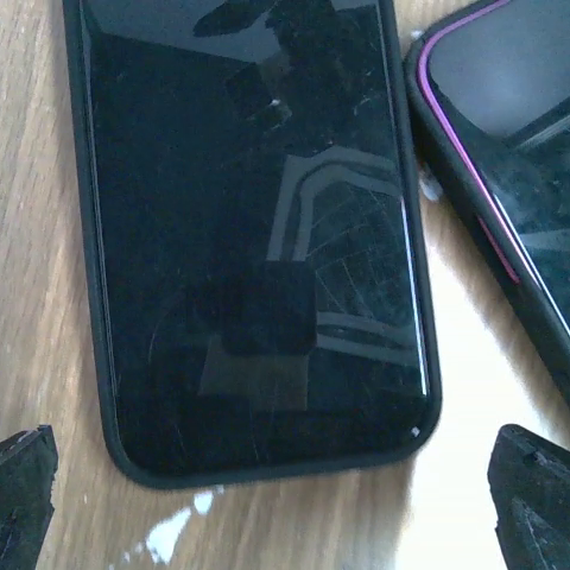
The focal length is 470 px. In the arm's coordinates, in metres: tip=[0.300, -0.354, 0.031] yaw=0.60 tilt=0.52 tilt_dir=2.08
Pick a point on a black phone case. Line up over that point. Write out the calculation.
Black phone case: at (93, 248)
Spot straight below the gripper: (268, 447)
Offset right in the picture ≈ -0.039 m
Offset up in the picture ≈ 0.045 m
Picture right, in the arm's axes = (cos(yaw), sin(yaw)) = (cos(0.60), sin(0.60)) = (0.825, 0.565)
Picture up, in the arm's axes = (-sin(yaw), cos(yaw)) = (-0.565, 0.825)
Move = offset right × picture right + offset up × picture up = -0.039 × (0.825, 0.565) + 0.045 × (-0.565, 0.825) = (-0.058, 0.015) m
New position = tip + move = (0.300, -0.354) + (-0.058, 0.015) = (0.242, -0.339) m
Length of the move = √((-0.058)² + 0.015²) = 0.060 m
Lined up before moving (within 0.02 m)? 0.060 ≥ 0.02, so no
